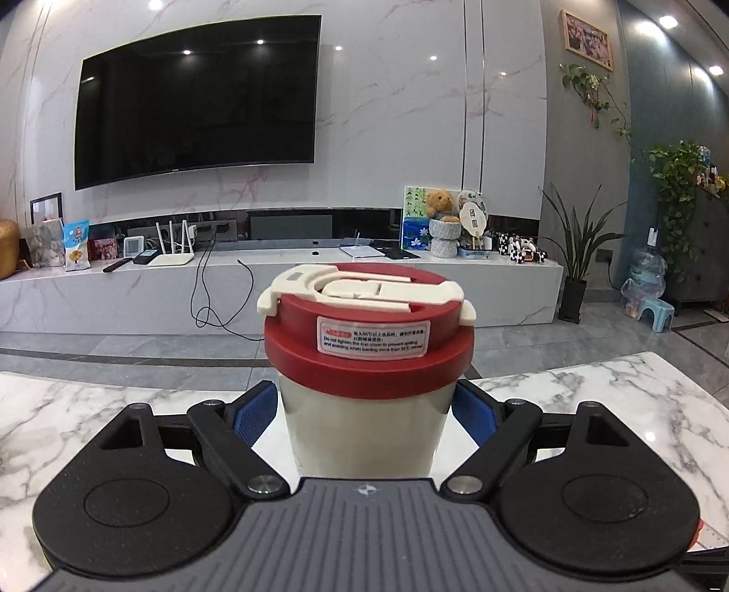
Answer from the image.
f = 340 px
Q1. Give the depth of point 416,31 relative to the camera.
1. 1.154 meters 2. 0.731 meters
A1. 1

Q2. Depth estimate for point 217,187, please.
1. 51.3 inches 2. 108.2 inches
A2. 1

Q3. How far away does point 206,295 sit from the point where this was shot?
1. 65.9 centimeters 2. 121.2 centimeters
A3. 2

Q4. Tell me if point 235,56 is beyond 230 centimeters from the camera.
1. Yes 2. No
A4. 2

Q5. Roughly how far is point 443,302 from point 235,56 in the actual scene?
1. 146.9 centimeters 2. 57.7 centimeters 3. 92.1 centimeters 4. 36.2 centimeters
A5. 1

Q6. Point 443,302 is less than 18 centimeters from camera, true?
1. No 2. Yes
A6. 2

